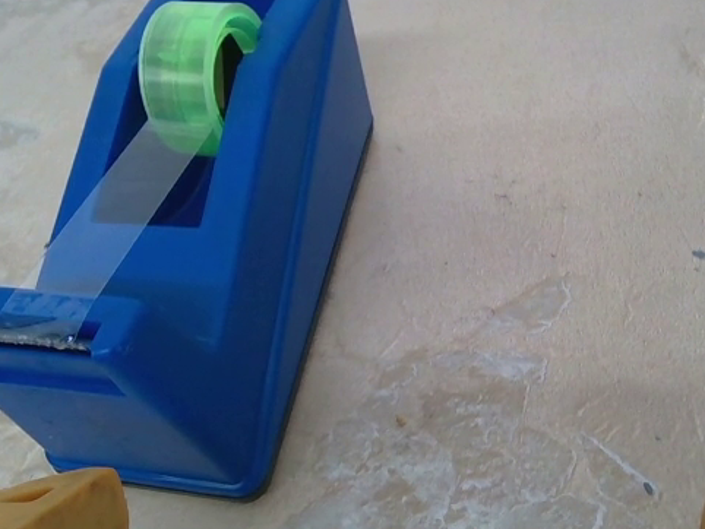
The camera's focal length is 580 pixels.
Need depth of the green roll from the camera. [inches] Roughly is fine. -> 6 in
